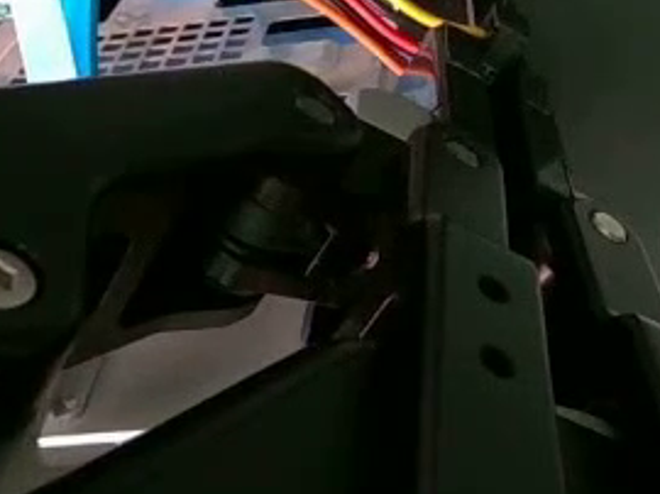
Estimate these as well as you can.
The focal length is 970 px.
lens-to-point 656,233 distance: 0.185 meters
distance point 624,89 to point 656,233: 0.033 meters
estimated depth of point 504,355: 0.087 meters
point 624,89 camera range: 0.167 meters
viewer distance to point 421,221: 0.102 meters
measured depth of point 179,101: 0.103 meters
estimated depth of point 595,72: 0.165 meters
